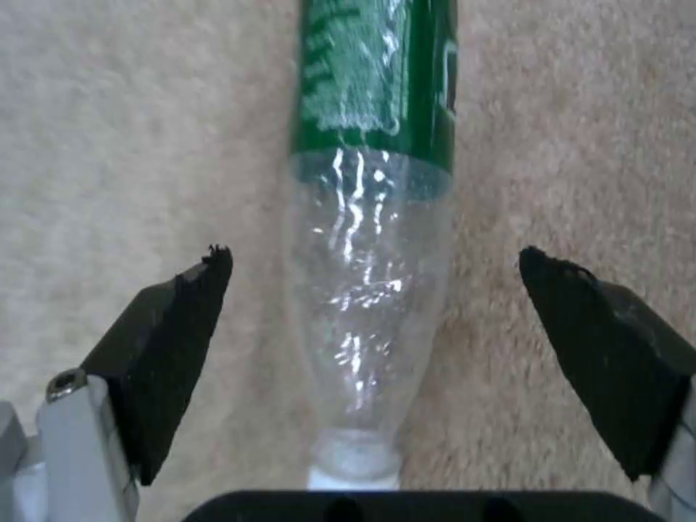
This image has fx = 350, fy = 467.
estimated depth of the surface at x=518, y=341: 15 cm
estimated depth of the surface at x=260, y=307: 16 cm
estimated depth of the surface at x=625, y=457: 8 cm
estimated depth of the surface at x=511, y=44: 16 cm
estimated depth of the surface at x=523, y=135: 16 cm
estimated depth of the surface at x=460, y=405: 15 cm
